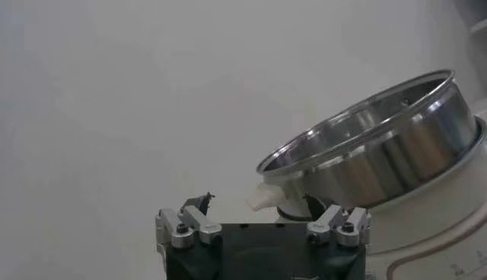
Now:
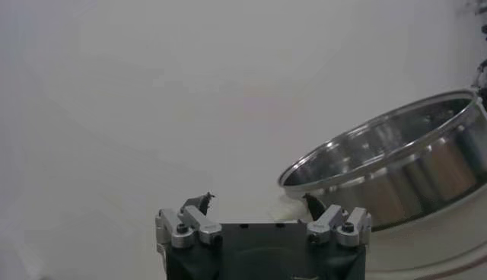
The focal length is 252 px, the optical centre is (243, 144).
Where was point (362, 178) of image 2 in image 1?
[340, 157]
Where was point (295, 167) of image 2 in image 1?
[275, 155]
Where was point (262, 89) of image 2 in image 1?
[244, 79]
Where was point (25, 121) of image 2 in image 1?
out of view
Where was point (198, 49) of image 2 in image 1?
[176, 37]
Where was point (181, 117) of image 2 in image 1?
[159, 108]
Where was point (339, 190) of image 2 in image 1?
[318, 171]
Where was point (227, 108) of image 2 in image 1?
[207, 98]
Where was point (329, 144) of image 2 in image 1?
[310, 132]
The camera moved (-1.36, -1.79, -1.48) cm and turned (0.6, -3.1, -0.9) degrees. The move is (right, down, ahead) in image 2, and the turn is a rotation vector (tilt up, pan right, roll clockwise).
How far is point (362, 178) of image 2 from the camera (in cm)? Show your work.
Same point in image 1: (340, 157)
Lens distortion: small
With the camera's turn undone = (340, 157) rotated by (-0.6, 3.1, 0.9) degrees = (356, 162)
Disparity in y = 162 - 178 = -16 px
Pixels from centre = 162 - 144 = 18 px
Depth = (focal length * move down - pixels from centre * move ahead) / disparity = (252 * (-1.79) - 18 * (-1.48)) / (-16) = (-451.08 - (-26.64)) / (-16) = -424.44 / (-16) = 26.5 cm
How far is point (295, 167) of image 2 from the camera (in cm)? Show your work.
Same point in image 1: (275, 155)
Lens distortion: small
With the camera's turn undone = (275, 155) rotated by (-0.6, 3.1, 0.9) degrees = (289, 158)
Disparity in y = 158 - 167 = -9 px, too small to triangulate
Estimated depth ≈ 48.4 cm
